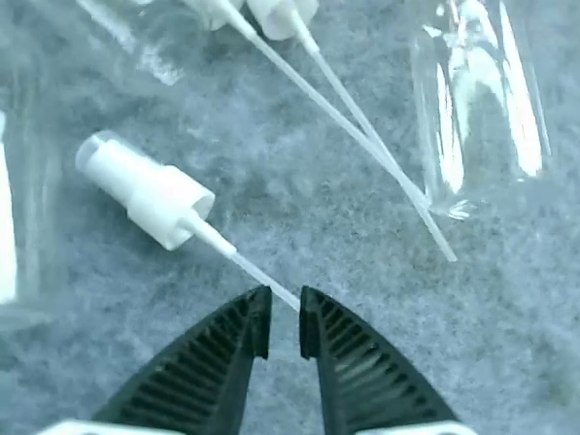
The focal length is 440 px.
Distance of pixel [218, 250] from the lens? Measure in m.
0.147 m
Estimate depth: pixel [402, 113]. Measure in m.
0.171 m
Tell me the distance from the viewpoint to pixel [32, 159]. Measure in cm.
15.1 cm
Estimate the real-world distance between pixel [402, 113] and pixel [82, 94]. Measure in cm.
11.9 cm
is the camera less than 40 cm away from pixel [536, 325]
Yes
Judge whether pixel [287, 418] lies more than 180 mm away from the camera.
No
